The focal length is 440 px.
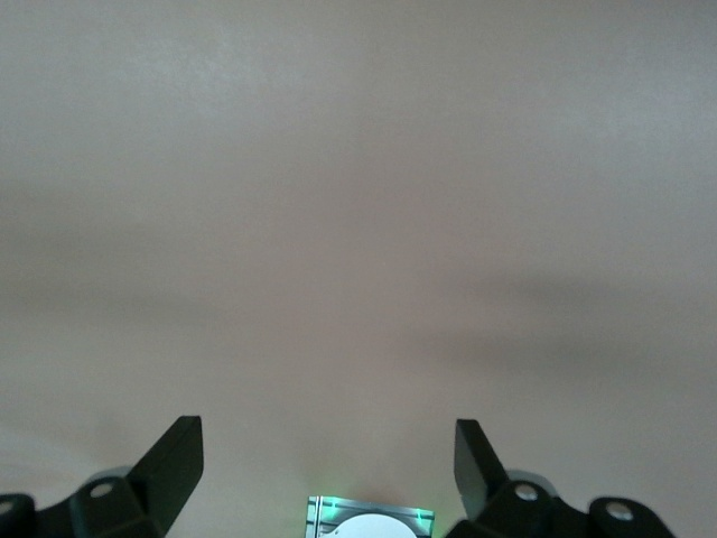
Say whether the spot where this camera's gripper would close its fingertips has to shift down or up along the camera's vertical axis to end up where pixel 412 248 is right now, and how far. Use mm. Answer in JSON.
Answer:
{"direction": "up", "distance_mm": 88}

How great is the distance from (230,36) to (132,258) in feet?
1.019

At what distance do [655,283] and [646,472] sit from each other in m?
0.288

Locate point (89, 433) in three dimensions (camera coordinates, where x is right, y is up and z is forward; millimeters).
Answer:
(-420, -250, 662)

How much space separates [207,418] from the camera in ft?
2.106

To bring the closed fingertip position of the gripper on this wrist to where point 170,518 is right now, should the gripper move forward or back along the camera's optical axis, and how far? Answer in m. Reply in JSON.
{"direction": "back", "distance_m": 0.038}

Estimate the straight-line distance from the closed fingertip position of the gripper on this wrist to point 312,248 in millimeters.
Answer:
413

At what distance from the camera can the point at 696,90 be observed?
1.599 ft

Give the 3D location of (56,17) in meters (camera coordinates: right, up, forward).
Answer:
(-0.360, 0.299, 0.508)

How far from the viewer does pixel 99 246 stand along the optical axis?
1.903 feet

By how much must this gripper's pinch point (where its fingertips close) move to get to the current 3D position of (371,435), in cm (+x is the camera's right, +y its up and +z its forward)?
(2.5, -18.1, 46.8)

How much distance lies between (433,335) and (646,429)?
33.4cm

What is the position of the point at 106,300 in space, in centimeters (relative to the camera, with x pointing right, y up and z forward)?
(-35.5, -4.2, 60.1)

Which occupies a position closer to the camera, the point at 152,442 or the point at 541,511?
the point at 541,511

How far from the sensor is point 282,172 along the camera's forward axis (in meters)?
0.540

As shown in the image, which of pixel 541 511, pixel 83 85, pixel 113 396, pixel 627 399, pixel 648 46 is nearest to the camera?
pixel 541 511

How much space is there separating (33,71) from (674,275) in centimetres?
83.7

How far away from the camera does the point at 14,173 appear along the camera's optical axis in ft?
1.840

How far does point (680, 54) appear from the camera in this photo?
0.479 m

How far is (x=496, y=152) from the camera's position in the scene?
20.42 inches

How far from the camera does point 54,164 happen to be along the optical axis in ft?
1.819

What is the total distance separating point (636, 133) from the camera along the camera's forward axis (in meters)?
0.503

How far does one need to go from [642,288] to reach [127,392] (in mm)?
730

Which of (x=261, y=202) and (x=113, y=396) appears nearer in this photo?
(x=261, y=202)

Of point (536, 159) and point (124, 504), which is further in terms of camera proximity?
point (536, 159)

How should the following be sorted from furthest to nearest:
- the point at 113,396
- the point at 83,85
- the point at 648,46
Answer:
the point at 113,396
the point at 83,85
the point at 648,46

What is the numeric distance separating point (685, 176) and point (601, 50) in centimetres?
18.0
